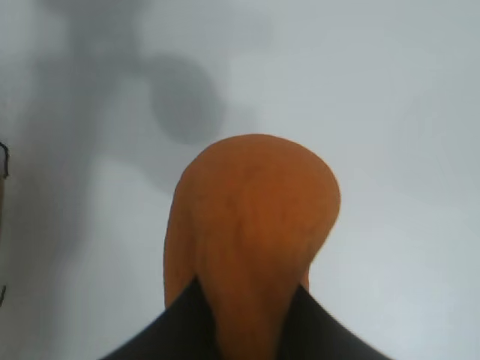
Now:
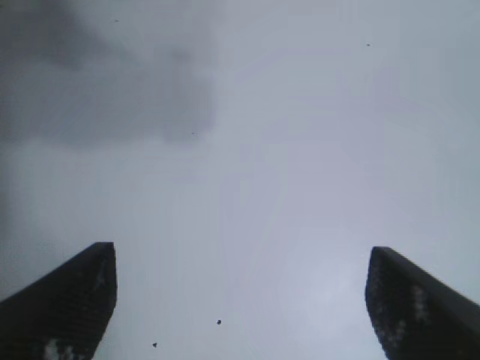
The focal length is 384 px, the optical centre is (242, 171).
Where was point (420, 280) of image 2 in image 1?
on the gripper
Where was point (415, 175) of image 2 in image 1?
out of view
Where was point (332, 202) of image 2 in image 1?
[408, 212]
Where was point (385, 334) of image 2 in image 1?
on the gripper
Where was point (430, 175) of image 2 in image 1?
out of view
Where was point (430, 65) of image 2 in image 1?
out of view
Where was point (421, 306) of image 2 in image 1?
on the gripper
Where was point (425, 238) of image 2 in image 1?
out of view
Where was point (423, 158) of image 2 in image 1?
out of view
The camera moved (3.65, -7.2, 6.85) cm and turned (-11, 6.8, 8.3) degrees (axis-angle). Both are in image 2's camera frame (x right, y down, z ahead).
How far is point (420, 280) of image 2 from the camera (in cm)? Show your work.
Same point in image 1: it moves with the camera, so can't triangulate
Depth ≈ 9.7 cm
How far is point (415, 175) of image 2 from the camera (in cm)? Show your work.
Same point in image 1: out of view, so can't triangulate
Depth ≈ 28.5 cm
